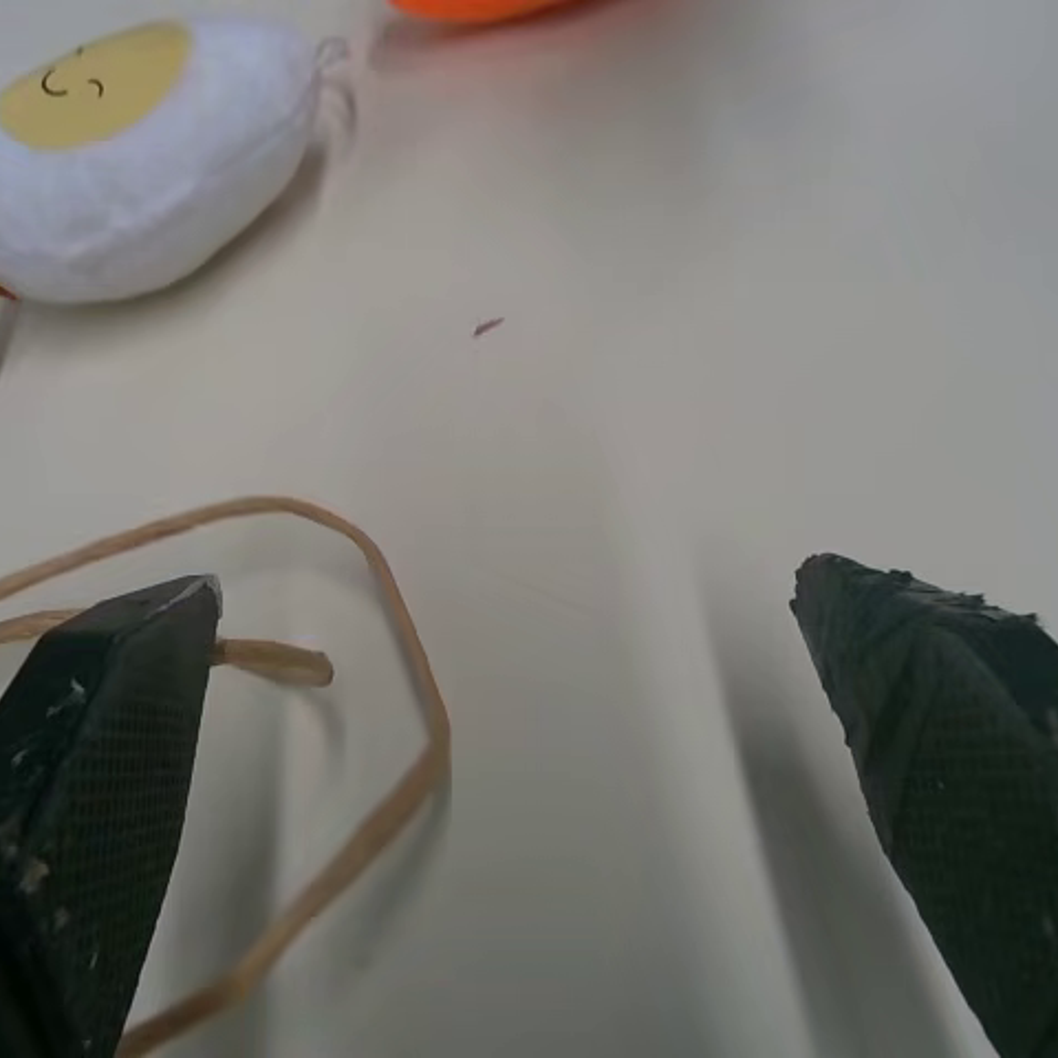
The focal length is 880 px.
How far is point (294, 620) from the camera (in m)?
0.16
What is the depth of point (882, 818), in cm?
8.6
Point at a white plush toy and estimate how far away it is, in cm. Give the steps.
Location: (106, 175)
Edges: (38, 69), (143, 293)
Apparent size = sqrt((143 - 38)**2 + (293 - 69)**2) = 247 px
Physical size ~ 6.0 cm
Distance from the camera = focal length * physical size / apparent size = 880 * 6.0 / 247 = 21.4 cm
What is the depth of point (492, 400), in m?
0.18
